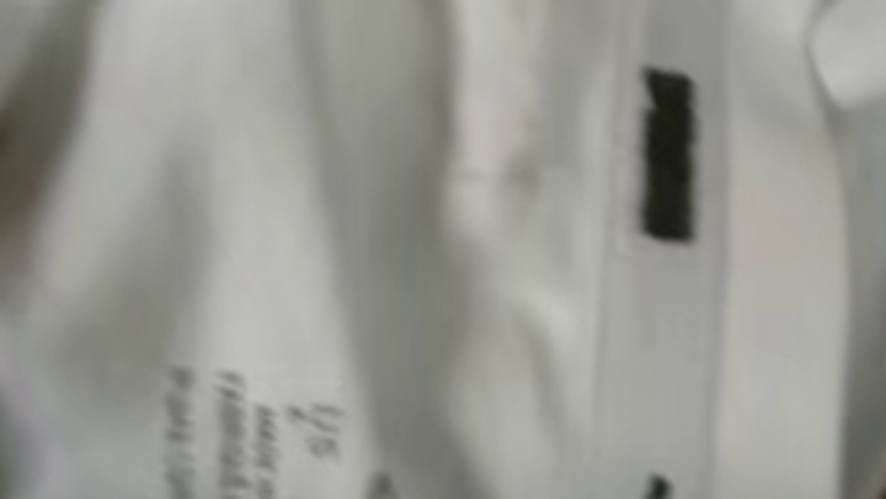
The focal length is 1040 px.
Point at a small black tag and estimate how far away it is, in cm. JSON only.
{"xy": [666, 126], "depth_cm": 10.6}
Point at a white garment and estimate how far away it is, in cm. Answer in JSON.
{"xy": [190, 33], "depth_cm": 10.7}
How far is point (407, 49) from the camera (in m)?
0.107
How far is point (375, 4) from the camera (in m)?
0.106
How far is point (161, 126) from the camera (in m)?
0.108
